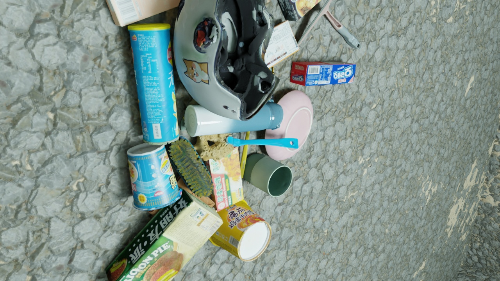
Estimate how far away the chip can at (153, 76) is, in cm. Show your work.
Opposite edges: (148, 23), (158, 144)
Actual size across the line of sight ≈ 22.1 cm
Size in pixels = √((158 − 148)² + (144 − 23)²) = 121 px
Focal length ≈ 360 px
Distance = focal length × actual size ÷ size in pixels = 360 × 22.1 ÷ 121 = 65.8 cm
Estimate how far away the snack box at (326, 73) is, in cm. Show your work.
Opposite edges: (290, 73), (355, 73)
Actual size across the line of sight ≈ 17.3 cm
Size in pixels = 355 − 290 = 65 px
Distance = focal length × actual size ÷ size in pixels = 360 × 17.3 ÷ 65 = 95.8 cm
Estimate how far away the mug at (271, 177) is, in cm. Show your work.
Opposite edges: (246, 160), (290, 184)
Actual size across the line of sight ≈ 12.8 cm
Size in pixels = √((290 − 246)² + (184 − 160)²) = 50 px
Distance = focal length × actual size ÷ size in pixels = 360 × 12.8 ÷ 50 = 92.2 cm
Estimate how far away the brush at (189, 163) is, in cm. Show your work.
Opposite edges: (173, 142), (209, 196)
Actual size across the line of sight ≈ 13.7 cm
Size in pixels = √((209 − 173)² + (196 − 142)²) = 65 px
Distance = focal length × actual size ÷ size in pixels = 360 × 13.7 ÷ 65 = 75.9 cm
